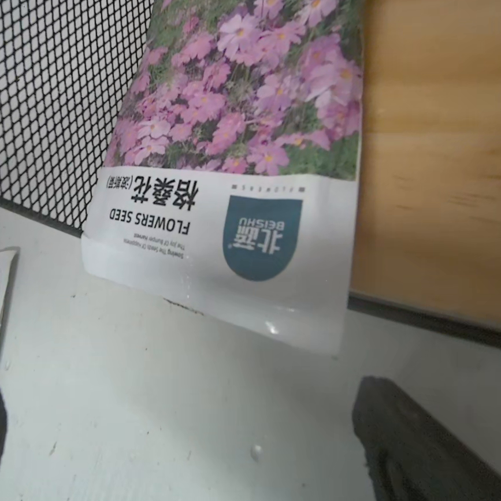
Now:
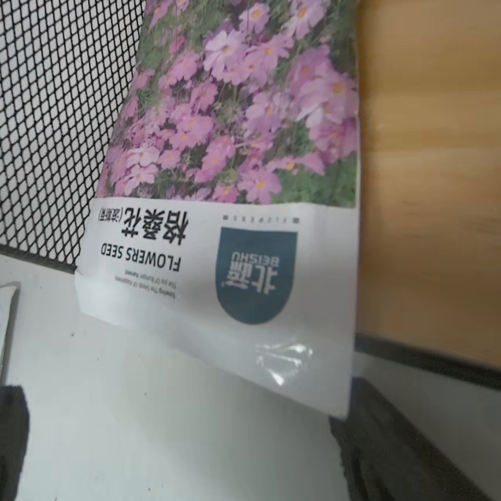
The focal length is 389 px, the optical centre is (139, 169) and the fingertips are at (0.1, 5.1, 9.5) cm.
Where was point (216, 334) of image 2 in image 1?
[221, 290]
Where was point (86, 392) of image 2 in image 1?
[86, 349]
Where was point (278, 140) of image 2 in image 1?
[287, 118]
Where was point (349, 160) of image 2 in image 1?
[352, 139]
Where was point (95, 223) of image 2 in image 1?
[103, 190]
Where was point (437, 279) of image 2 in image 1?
[422, 245]
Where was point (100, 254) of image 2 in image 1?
[109, 218]
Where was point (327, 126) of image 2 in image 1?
[334, 107]
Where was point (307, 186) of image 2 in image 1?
[313, 160]
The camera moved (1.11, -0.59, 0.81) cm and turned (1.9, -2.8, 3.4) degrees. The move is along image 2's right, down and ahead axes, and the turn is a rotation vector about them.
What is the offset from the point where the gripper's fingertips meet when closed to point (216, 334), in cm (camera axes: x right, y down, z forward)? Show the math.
In image 1: (221, 290)
Lens distortion: small
With the camera's turn undone = (221, 290) rotated by (-1.9, 2.8, -3.4) degrees = (250, 300)
Disparity in x = 250 − 216 = 34 px
Pixels from centre = 250 − 139 = 111 px
Depth = (focal length × move right − pixels from centre × move ahead) ÷ disparity = (389 × 1.11 − 111 × 0.81) ÷ 34 = (431.79 − 89.91) ÷ 34 = 341.88 ÷ 34 = 10.1 cm
Right of the camera ≈ 2.0 cm
Down from the camera ≈ 4.0 cm
From the fingertips = (right, down, depth) − fingertips = (2.0, 4.0, 10.1) − (0.1, 5.1, 9.5) = (1.9, -1.1, 0.6) cm
Would closing now pinch that exact spot? maybe
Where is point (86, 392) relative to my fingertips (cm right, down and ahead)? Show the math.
In image 1: (86, 349)
Lens distortion: small
With the camera's turn undone = (86, 349) rotated by (-1.9, 2.8, -3.4) degrees = (116, 366)
Disparity in x = 116 − 86 = 30 px
Pixels from centre = 116 − 139 = -23 px
Depth = (focal length × move right − pixels from centre × move ahead) ÷ disparity = (389 × 1.11 − (-23) × 0.81) ÷ 30 = (431.79 − (-18.63)) ÷ 30 = 450.42 ÷ 30 = 15.0 cm
Right of the camera ≈ -2.1 cm
Down from the camera ≈ 8.1 cm
From the fingertips = (right, down, depth) − fingertips = (-2.1, 8.1, 15.0) − (0.1, 5.1, 9.5) = (-2.2, 3.0, 5.5) cm
Would closing now pinch that exact spot? no
